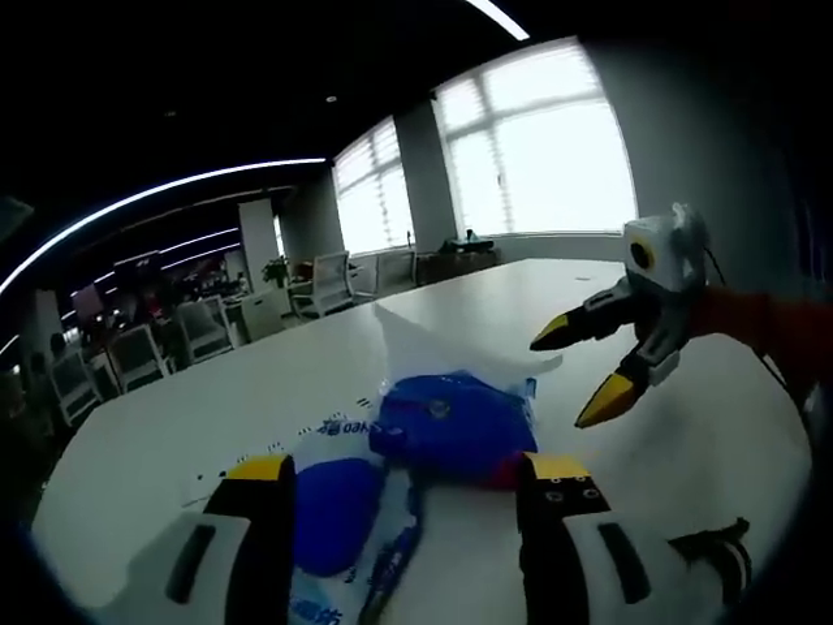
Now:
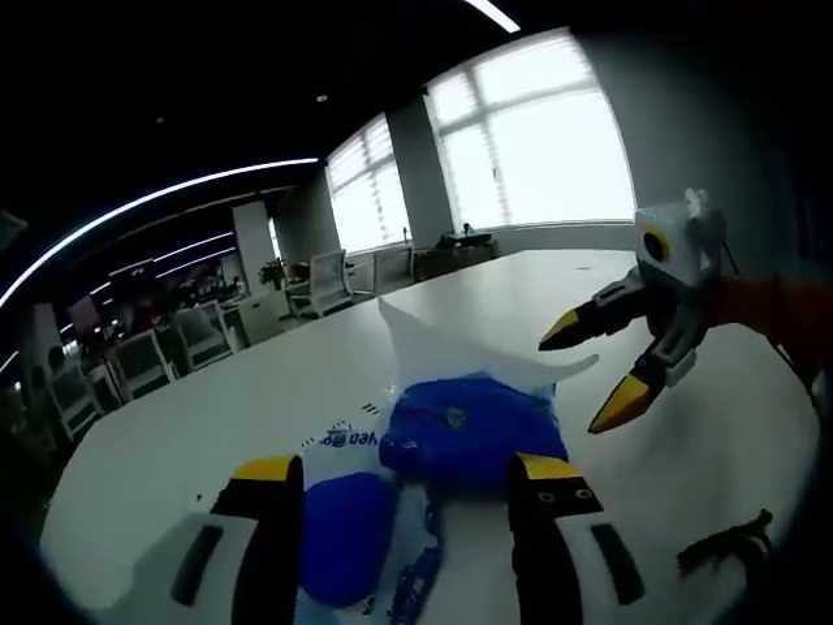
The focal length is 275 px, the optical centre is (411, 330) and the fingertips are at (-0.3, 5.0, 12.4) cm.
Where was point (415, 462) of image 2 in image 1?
[401, 448]
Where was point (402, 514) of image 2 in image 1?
[386, 496]
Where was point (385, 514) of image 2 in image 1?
[371, 496]
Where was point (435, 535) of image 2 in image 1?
[415, 515]
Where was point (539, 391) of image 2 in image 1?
[514, 389]
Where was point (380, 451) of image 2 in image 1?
[370, 437]
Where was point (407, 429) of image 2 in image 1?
[395, 419]
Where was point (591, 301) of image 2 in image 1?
[581, 306]
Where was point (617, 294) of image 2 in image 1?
[606, 301]
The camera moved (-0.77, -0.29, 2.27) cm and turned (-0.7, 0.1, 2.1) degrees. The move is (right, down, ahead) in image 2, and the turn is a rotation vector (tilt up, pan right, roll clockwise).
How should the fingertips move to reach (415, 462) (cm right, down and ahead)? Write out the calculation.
Same point in image 1: (401, 448)
Lens distortion: too large to triangulate
Depth by eye: about 17.3 cm
Right of the camera: about 0.3 cm
Down from the camera: about 9.1 cm
From the fingertips = (right, down, depth) - fingertips = (0.3, 9.1, 17.3) - (-0.3, 5.0, 12.4) = (0.6, 4.1, 4.9) cm
Would the fingertips close on that exact spot? no
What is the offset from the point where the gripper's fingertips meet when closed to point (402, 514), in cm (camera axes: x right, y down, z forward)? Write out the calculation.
Same point in image 1: (386, 496)
Lens distortion: too large to triangulate
Depth by eye: about 15.9 cm
Right of the camera: about -0.6 cm
Down from the camera: about 12.8 cm
From the fingertips = (right, down, depth) - fingertips = (-0.6, 12.8, 15.9) - (-0.3, 5.0, 12.4) = (-0.3, 7.8, 3.5) cm
Would the fingertips close on that exact spot? no
